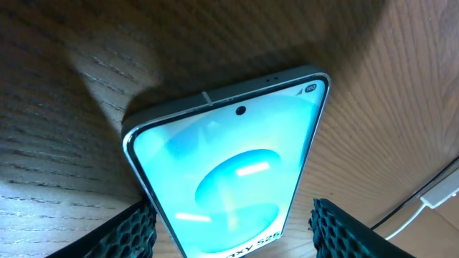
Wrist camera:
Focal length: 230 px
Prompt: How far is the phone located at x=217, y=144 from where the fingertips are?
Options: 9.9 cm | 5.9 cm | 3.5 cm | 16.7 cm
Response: 3.5 cm

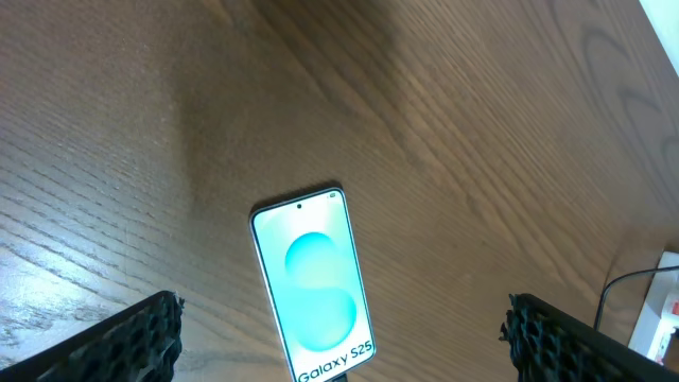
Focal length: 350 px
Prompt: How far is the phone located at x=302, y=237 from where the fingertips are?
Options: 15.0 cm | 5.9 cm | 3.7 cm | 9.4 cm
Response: 15.0 cm

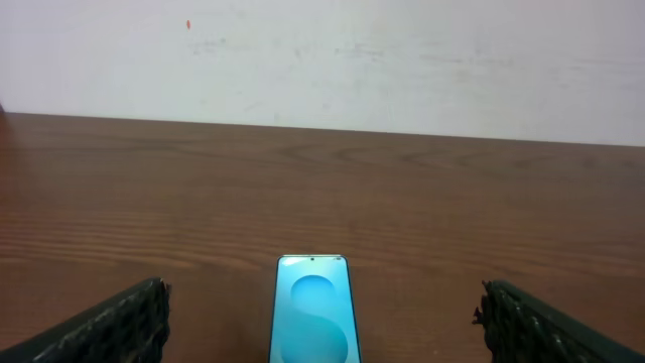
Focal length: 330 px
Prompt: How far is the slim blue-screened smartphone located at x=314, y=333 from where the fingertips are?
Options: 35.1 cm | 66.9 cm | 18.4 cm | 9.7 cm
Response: 18.4 cm

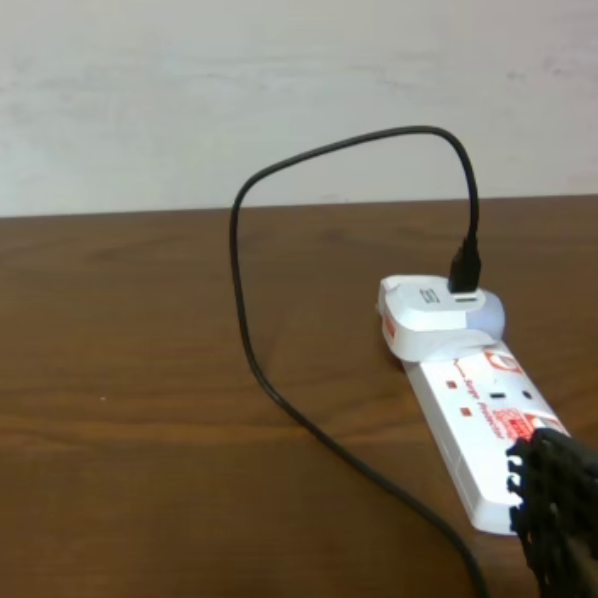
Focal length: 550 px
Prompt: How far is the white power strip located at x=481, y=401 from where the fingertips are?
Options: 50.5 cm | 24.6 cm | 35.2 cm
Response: 24.6 cm

